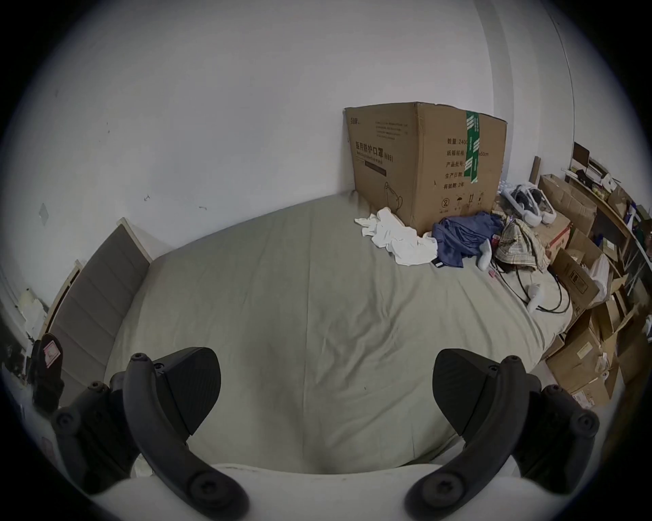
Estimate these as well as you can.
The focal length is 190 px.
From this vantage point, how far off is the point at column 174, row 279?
78 centimetres

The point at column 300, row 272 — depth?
66 centimetres

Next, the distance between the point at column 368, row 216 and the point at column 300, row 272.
43 centimetres

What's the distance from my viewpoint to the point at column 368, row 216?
87 centimetres

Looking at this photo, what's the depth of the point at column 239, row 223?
109 centimetres

